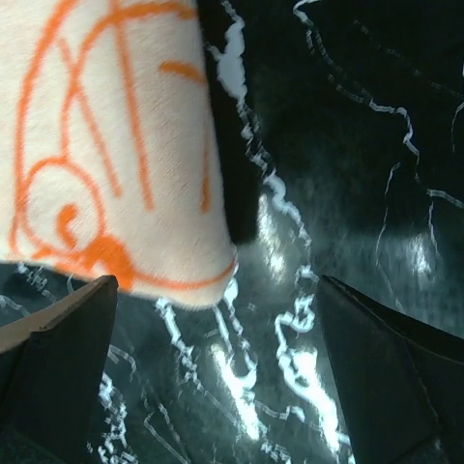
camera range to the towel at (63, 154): 17.3 centimeters
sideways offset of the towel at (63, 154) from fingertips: left 7.0 centimeters
